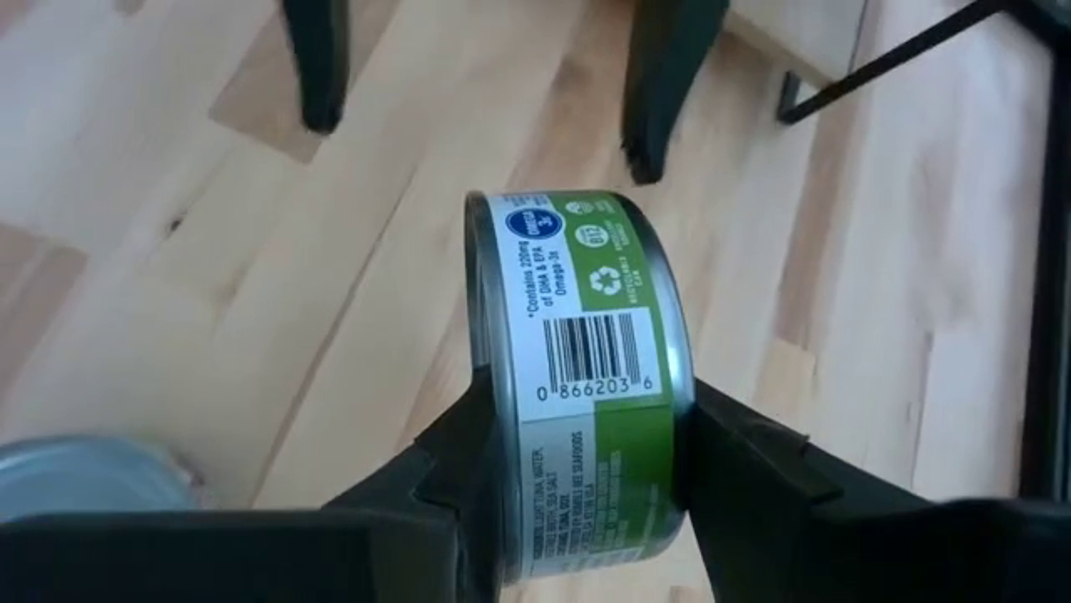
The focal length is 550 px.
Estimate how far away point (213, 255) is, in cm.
22.8
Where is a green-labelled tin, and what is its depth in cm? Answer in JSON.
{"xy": [578, 332], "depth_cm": 8.7}
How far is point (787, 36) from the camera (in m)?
0.30
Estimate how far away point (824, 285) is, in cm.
34.0
